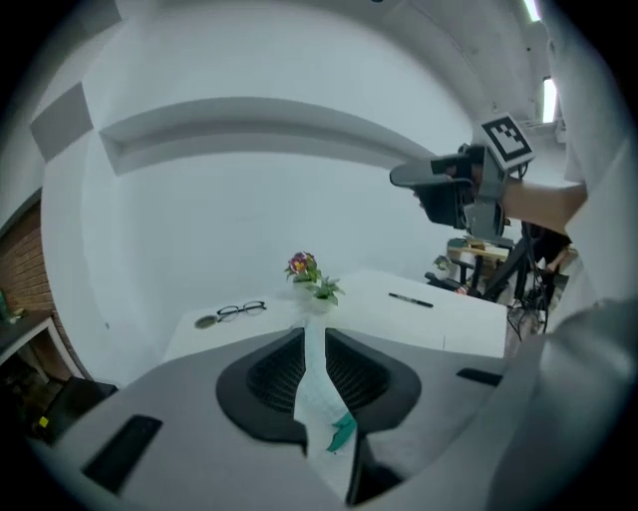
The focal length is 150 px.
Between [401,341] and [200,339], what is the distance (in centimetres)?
45.8

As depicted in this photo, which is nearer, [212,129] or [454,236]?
[212,129]

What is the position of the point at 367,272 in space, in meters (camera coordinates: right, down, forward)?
(0.233, 0.084, 0.688)

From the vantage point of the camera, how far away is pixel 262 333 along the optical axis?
322 millimetres

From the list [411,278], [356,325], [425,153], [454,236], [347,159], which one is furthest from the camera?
[454,236]

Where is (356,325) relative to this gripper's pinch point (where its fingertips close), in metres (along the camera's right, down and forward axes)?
(0.085, 0.117, 0.228)

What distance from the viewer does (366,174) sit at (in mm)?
759

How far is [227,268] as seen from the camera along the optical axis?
1.869 ft

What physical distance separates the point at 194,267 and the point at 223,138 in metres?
0.546

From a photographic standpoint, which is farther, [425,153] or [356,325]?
[425,153]

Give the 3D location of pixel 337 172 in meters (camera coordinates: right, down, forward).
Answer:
(0.098, -0.412, 0.691)

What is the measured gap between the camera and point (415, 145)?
71.7 centimetres

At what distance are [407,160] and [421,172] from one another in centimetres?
105.4

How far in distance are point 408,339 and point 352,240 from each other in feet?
1.916

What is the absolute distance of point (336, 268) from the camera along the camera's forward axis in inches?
30.78

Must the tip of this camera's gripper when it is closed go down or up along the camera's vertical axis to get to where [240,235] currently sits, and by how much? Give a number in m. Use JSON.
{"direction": "up", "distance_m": 0.135}

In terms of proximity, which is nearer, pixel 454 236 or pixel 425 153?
pixel 425 153

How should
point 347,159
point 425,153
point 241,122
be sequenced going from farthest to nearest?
point 425,153 → point 347,159 → point 241,122

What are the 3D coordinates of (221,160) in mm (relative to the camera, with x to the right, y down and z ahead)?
(-384, -380, 486)

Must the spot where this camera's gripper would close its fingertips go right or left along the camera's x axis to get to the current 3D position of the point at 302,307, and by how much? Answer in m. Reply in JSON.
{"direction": "left", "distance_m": 0.053}

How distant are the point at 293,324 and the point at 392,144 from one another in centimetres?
106.6

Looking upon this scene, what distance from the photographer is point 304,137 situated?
59.7 centimetres

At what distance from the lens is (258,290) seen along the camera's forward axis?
638mm

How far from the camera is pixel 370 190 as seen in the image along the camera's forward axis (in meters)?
0.786

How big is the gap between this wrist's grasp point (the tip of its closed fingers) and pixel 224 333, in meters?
0.342

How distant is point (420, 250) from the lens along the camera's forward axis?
1088 mm

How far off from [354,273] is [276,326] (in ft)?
1.434
